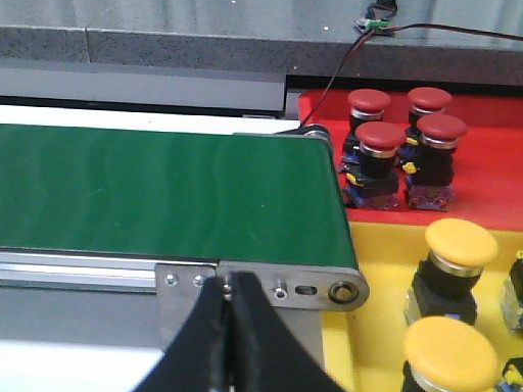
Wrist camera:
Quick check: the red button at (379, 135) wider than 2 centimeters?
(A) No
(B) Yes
(B)
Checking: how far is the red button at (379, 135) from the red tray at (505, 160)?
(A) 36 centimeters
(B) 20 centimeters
(B)
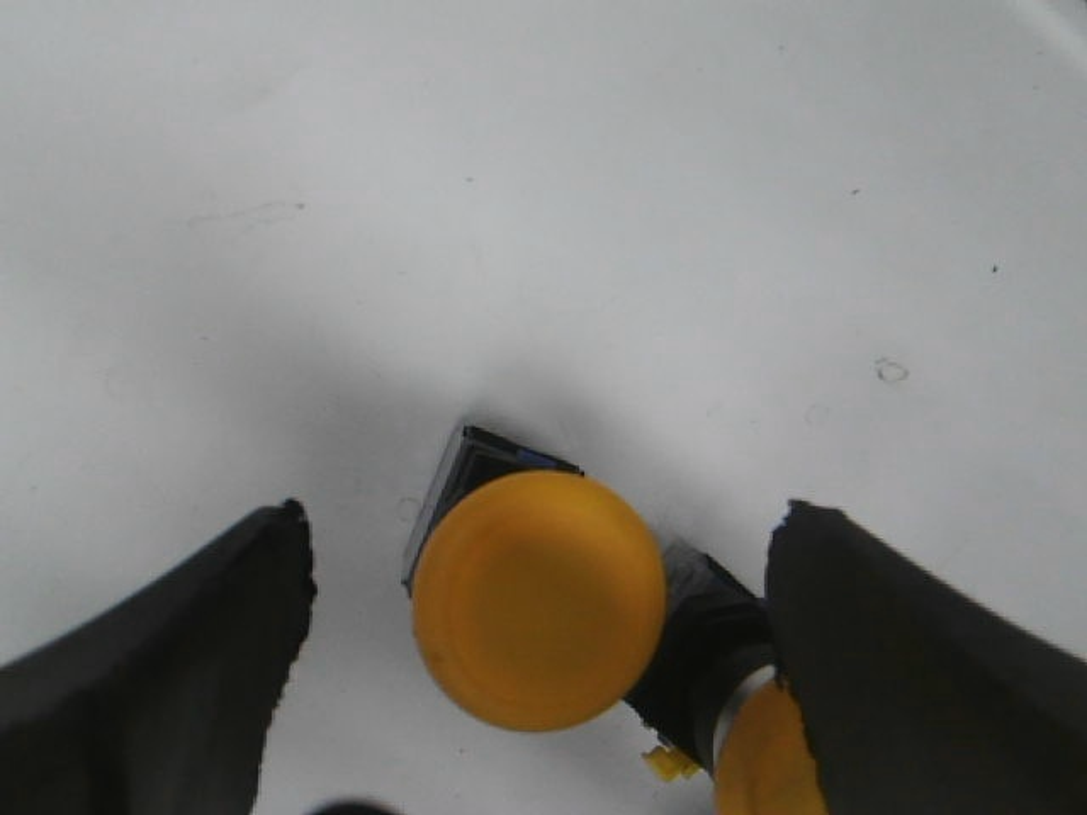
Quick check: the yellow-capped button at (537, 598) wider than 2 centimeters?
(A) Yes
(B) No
(A)
